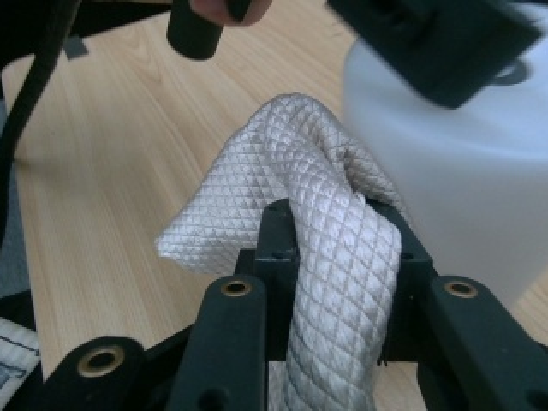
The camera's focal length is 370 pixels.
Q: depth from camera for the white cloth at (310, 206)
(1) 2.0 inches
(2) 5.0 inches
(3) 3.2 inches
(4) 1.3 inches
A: 3
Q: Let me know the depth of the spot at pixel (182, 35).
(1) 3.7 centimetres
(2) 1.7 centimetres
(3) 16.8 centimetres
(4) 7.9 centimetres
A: 3
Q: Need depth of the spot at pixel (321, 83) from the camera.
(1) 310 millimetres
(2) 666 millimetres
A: 1
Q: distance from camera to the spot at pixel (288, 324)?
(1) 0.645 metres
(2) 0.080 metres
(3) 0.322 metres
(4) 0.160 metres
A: 2
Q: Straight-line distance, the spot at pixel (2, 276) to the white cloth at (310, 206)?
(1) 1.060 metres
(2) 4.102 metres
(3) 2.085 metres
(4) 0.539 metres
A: 1
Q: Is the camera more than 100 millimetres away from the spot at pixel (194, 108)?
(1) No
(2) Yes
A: 2
